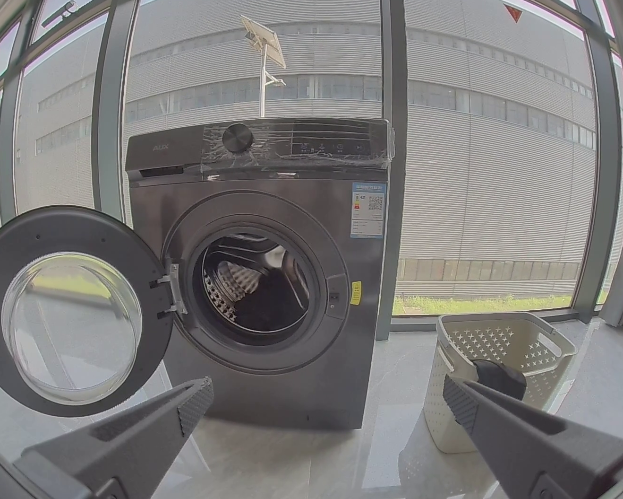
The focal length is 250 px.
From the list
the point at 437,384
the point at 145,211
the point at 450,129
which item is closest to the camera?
the point at 145,211

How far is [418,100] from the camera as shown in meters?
0.925

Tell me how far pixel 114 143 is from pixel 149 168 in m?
1.042

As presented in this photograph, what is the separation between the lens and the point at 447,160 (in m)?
0.984

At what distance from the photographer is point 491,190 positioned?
3.270 feet

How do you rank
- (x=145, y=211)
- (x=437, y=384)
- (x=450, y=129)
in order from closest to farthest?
1. (x=145, y=211)
2. (x=437, y=384)
3. (x=450, y=129)

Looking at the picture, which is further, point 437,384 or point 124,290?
point 437,384

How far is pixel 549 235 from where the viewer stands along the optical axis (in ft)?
3.356

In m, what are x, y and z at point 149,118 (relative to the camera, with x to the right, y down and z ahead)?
(-0.874, -0.704, 1.089)

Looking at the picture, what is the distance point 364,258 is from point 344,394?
0.379m

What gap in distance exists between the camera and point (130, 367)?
15.15 inches

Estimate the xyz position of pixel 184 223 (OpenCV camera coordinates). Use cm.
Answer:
(-28.2, -5.8, 51.2)

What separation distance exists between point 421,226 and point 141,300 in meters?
1.079

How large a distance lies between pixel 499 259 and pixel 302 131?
121.6 cm

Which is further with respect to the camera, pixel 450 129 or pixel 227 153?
pixel 450 129

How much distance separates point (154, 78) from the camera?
1038 millimetres

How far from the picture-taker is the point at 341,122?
0.438m

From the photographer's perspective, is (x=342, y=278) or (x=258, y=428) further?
(x=258, y=428)

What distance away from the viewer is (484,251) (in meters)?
1.071

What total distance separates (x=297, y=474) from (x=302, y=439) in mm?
119

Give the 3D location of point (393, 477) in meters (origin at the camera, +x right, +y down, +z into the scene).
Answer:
(0.208, 0.599, 0.469)

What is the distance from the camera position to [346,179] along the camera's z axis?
45.8 centimetres

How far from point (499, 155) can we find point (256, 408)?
1446 millimetres
